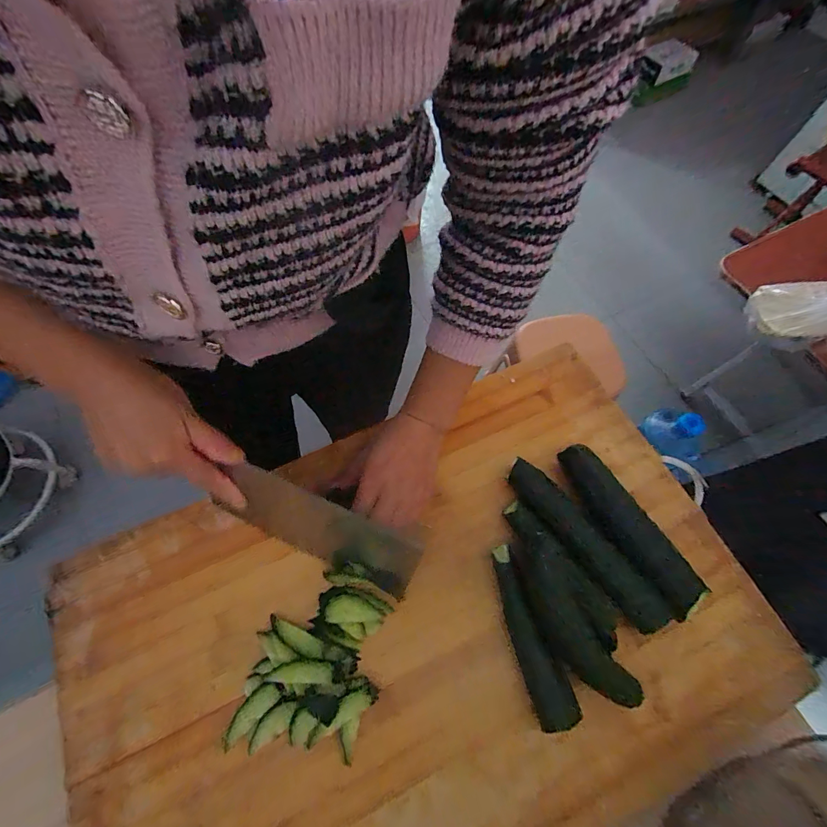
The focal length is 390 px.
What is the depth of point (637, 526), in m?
0.341
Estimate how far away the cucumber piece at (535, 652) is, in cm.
32.7
